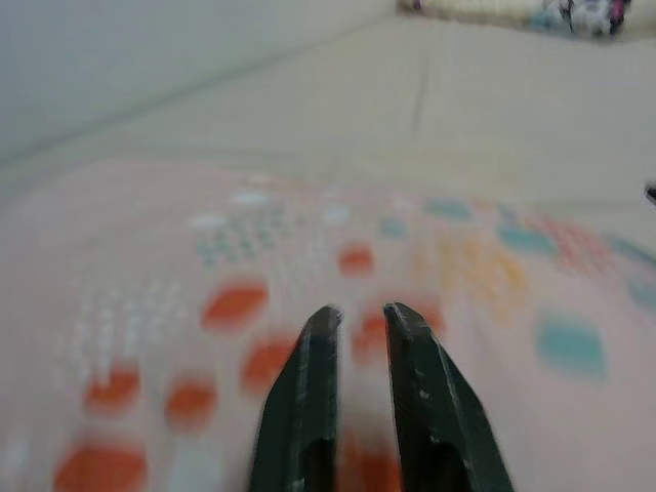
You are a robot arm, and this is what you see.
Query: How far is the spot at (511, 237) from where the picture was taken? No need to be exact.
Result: Maybe 0.19 metres.
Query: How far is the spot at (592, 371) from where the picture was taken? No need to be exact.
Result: Maybe 0.13 metres.
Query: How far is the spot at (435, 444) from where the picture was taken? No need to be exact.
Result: Maybe 0.07 metres.
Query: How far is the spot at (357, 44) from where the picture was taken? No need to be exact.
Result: Maybe 0.88 metres.
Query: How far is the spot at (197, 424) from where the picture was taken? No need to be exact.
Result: Maybe 0.14 metres.
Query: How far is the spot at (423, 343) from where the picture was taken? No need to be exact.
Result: Maybe 0.09 metres.
